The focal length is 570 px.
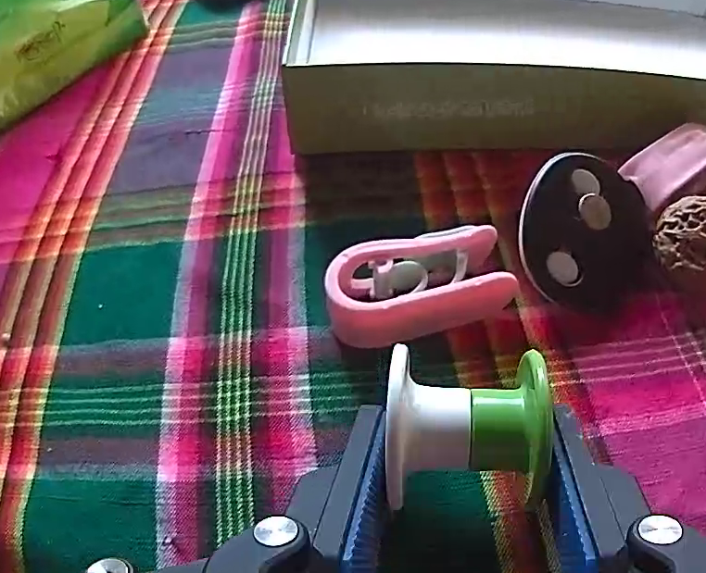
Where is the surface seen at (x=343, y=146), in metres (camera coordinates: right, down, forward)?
(-0.004, -0.047, 0.190)

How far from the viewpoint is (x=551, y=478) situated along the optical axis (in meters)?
0.10

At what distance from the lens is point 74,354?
0.494 ft

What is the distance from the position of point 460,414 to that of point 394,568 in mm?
39

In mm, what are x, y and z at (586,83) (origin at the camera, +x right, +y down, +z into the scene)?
(75, -68, 169)

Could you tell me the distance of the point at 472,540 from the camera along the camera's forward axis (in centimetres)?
11.3

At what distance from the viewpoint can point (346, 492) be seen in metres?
0.09

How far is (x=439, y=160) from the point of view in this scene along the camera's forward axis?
0.625 feet

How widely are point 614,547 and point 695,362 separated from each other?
9.1 centimetres

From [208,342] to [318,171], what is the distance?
0.07 meters

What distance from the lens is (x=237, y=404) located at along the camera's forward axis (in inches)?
5.43

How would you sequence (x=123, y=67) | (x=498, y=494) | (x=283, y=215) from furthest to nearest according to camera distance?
1. (x=123, y=67)
2. (x=283, y=215)
3. (x=498, y=494)

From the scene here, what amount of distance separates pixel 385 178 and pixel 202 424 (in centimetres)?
9.8

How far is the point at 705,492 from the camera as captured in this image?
11.1 centimetres

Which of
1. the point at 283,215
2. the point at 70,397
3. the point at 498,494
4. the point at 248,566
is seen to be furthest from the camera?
the point at 283,215

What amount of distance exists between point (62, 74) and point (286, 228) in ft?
0.52

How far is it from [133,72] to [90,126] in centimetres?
4.3

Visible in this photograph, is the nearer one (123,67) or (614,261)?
(614,261)

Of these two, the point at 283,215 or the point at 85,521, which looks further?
the point at 283,215

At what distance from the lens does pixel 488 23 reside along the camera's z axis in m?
0.26

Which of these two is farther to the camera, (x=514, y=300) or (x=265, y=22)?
(x=265, y=22)

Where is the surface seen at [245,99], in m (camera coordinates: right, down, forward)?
(-0.046, -0.076, 0.224)

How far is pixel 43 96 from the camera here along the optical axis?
23.4 cm
